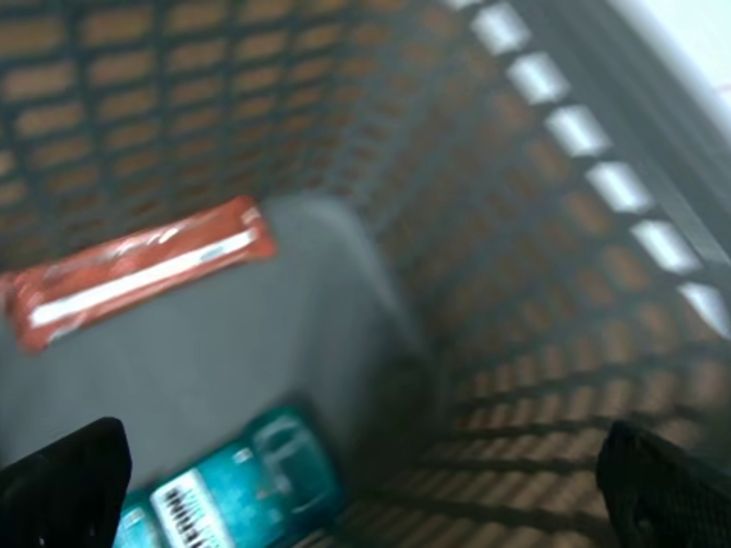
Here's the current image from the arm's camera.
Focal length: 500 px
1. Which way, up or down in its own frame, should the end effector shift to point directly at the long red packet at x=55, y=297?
The gripper should go down.
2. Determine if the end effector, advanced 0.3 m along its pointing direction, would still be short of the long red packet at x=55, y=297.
no
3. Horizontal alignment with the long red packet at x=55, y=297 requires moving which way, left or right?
That's left.
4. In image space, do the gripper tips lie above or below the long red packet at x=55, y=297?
In the shot, the gripper tips are below the long red packet at x=55, y=297.
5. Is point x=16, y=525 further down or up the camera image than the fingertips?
Point x=16, y=525 is further down in the camera image.
